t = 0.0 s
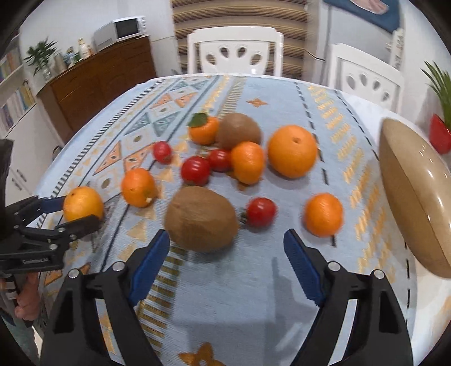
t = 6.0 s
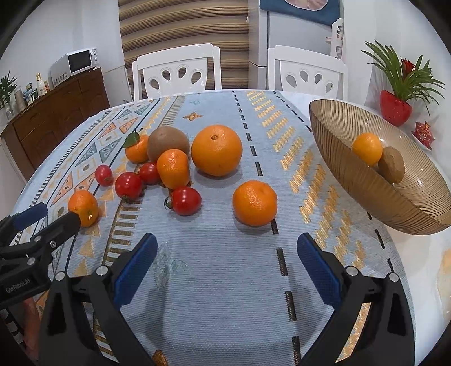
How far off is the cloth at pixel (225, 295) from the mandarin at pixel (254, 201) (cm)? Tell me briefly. Best guess: 8.1 cm.
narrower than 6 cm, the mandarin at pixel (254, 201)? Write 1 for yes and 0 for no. 1
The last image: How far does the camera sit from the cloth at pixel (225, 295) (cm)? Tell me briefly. Somewhere near 11.7 cm.
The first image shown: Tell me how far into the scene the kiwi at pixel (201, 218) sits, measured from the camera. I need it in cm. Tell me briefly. About 12.2 cm from the camera.
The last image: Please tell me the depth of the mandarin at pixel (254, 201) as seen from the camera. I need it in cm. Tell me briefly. 14.3 cm or so.
